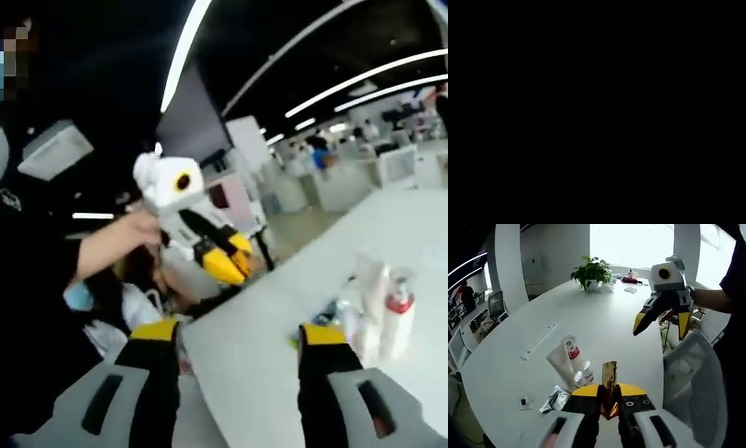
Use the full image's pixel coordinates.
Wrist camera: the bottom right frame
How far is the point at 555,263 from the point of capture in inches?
90.79

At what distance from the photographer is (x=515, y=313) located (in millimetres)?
826

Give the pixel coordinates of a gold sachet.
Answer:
[608,382]

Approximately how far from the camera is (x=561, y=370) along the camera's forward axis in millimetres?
262

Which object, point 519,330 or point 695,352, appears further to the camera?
point 519,330

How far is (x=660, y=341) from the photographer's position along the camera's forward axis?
0.491 metres

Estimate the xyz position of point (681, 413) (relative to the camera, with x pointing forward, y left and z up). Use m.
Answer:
(0.227, -0.272, -0.263)

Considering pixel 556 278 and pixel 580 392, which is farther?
pixel 556 278

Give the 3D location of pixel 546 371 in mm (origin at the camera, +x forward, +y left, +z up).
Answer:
(398, 198, -136)

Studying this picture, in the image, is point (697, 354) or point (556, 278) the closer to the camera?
point (697, 354)

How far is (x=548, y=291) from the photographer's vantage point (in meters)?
1.182

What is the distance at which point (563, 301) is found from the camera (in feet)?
2.903

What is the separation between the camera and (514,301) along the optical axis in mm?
2128

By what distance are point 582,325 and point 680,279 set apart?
1.707 ft

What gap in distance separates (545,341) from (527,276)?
11.499 ft

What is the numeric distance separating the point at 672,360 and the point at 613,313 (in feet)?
1.521

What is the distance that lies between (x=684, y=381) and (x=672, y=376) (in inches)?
2.27

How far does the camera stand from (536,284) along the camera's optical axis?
9.297ft

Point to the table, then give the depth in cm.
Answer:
(608, 312), 72.2 cm
